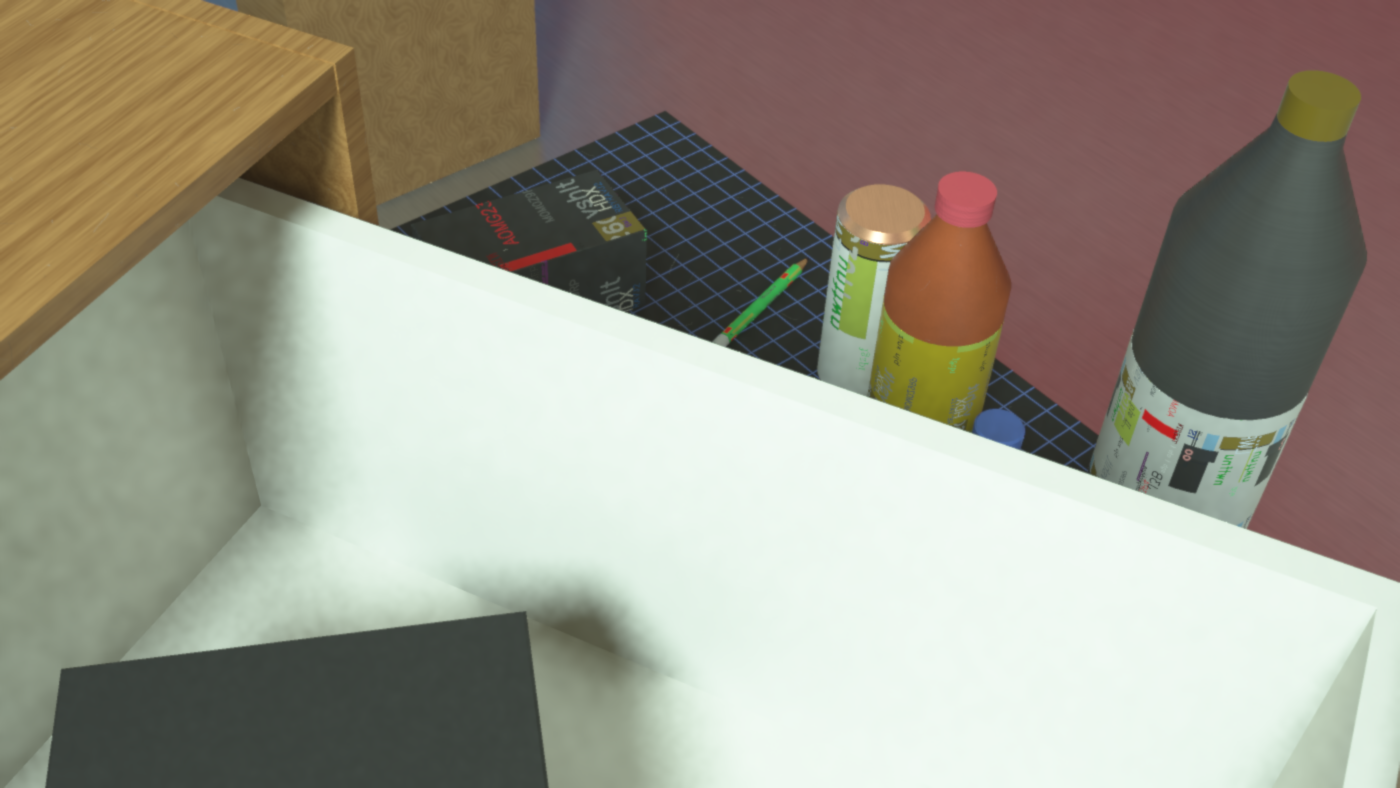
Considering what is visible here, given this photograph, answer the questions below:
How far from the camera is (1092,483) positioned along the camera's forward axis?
299mm

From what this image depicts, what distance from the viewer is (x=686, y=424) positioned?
0.332 meters

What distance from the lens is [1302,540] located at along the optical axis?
201.8cm

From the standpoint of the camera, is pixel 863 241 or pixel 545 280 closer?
pixel 863 241

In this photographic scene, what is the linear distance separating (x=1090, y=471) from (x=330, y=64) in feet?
1.913

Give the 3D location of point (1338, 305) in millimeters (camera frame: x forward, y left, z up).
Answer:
(678, -287, 40)

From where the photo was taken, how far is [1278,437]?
2.423 ft

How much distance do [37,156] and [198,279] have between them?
77mm

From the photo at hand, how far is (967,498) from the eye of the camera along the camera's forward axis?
0.308m

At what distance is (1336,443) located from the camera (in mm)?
2149

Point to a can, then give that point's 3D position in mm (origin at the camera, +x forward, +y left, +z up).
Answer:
(863, 278), at (864, -94, 66)

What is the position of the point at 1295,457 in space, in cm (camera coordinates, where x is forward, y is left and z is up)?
(212.6, -83.8, -8.9)

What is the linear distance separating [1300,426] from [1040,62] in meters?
0.962

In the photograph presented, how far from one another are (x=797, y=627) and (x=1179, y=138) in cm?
250.0

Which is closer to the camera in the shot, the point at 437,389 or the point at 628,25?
the point at 437,389

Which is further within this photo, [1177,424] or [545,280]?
[545,280]

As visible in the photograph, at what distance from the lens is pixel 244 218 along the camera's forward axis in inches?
13.93

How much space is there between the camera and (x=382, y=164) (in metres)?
2.401
